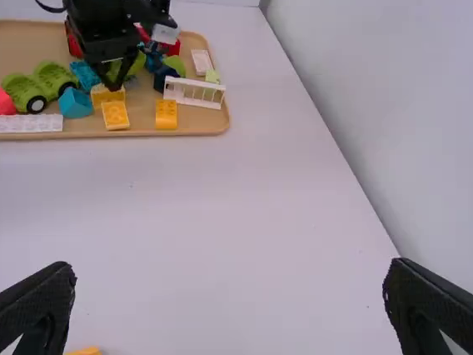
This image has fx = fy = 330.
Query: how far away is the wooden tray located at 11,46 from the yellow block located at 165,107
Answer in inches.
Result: 11.1
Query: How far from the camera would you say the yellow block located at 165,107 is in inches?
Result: 19.5
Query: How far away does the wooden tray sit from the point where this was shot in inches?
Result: 20.8
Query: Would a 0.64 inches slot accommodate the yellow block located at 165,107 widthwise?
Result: no
